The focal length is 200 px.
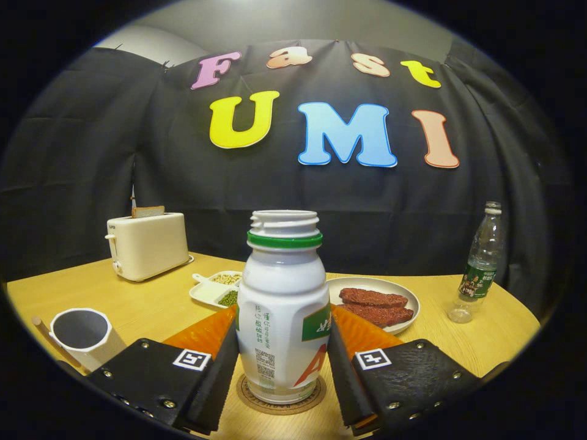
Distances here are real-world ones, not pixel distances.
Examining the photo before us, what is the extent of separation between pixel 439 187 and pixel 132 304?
36.15 inches

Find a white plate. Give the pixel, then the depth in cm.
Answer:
[413, 300], 27.6 cm

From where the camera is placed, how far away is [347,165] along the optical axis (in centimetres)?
62.3

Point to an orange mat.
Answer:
[201, 332]

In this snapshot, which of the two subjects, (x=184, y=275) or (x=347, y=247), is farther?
(x=347, y=247)

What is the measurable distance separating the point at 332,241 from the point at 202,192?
21.74 inches

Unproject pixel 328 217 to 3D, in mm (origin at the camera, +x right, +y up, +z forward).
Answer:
(112, 9, 644)

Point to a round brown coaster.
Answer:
(252,399)

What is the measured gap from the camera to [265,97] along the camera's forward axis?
67.6cm

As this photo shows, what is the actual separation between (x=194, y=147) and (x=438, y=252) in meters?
1.086

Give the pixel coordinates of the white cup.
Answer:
(80, 332)

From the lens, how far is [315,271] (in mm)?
99

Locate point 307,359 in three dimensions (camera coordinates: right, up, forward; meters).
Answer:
(0.009, -0.095, 0.092)

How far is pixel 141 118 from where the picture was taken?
81.0 centimetres

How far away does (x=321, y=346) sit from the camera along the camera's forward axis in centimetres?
9.8

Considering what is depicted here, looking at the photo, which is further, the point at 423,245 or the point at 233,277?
the point at 423,245

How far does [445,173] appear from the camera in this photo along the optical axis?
1.786ft

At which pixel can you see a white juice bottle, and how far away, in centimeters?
[281,318], 8.7 centimeters

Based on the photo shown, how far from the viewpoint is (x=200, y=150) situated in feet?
2.459

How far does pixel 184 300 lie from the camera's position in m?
0.306

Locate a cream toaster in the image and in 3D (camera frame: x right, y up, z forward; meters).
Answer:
[147,244], at (-0.349, -0.063, 0.386)

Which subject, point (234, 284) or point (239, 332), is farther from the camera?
point (234, 284)

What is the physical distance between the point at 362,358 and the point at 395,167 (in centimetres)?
66.7
